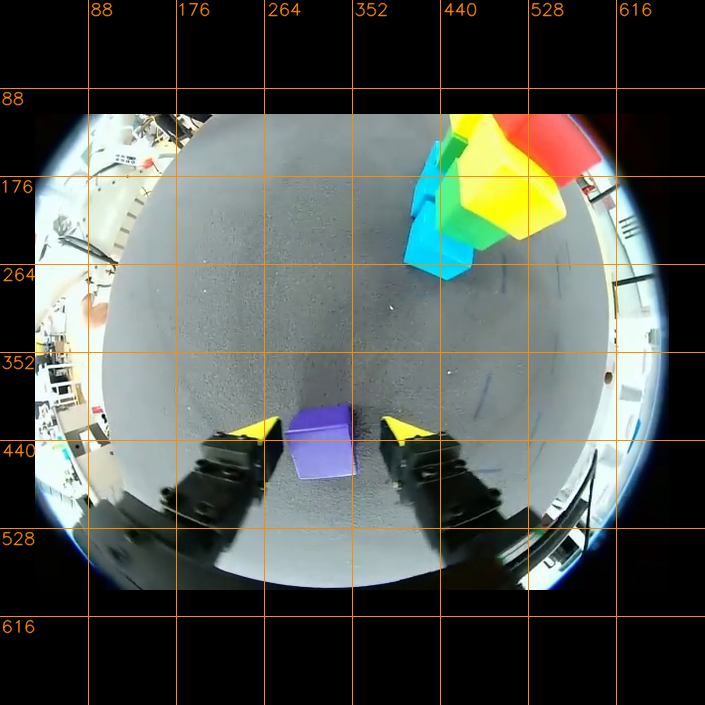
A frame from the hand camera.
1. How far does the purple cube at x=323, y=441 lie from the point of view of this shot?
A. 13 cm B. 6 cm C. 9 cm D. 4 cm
C. 9 cm
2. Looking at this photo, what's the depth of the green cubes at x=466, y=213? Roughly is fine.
6 cm
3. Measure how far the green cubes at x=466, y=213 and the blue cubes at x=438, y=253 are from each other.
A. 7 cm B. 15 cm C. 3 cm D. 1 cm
C. 3 cm
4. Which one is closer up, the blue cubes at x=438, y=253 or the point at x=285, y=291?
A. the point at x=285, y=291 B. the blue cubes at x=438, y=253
B. the blue cubes at x=438, y=253
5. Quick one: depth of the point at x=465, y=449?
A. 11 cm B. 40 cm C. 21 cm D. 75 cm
A. 11 cm
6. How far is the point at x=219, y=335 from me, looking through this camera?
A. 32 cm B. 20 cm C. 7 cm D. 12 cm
D. 12 cm
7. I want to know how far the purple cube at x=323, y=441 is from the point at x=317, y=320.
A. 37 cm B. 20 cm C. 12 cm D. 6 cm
D. 6 cm
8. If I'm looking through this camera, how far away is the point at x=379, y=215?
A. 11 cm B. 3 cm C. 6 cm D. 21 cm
A. 11 cm
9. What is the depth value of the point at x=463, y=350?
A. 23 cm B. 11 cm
B. 11 cm
